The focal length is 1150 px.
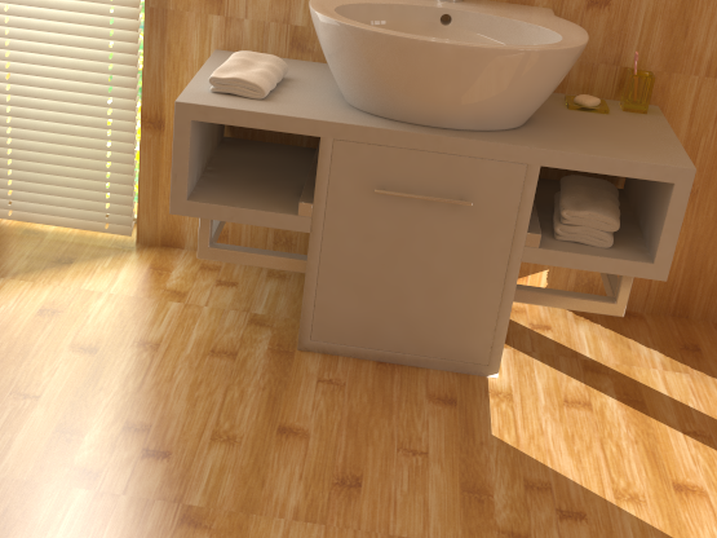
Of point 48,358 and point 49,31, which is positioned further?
point 49,31

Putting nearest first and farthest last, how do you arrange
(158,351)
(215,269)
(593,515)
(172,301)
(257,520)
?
1. (257,520)
2. (593,515)
3. (158,351)
4. (172,301)
5. (215,269)

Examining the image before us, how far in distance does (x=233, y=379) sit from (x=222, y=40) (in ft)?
3.02

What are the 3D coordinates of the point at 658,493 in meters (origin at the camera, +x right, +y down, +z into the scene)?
(0.62, 0.46, 2.37)

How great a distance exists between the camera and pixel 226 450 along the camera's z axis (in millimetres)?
2310

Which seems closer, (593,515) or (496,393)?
(593,515)

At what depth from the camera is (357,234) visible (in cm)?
261

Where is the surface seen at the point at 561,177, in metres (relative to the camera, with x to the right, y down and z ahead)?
(0.53, -0.24, 3.05)

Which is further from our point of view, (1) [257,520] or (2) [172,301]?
(2) [172,301]

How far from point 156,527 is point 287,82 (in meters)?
1.17

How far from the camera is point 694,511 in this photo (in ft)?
7.62

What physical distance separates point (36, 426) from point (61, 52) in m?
1.13

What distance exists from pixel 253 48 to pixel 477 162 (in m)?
0.76

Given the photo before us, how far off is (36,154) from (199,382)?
38.1 inches

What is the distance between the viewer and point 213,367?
2614mm

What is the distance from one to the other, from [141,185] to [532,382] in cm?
119

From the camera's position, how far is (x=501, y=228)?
8.47 feet

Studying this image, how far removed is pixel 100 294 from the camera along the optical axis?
2885mm

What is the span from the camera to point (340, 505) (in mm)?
2191

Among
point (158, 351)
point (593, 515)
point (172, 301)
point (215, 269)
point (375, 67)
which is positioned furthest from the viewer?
point (215, 269)

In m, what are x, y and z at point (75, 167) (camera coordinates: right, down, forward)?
(-0.77, -0.28, 3.11)

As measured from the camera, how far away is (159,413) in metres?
2.41

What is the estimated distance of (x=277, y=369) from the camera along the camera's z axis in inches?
104
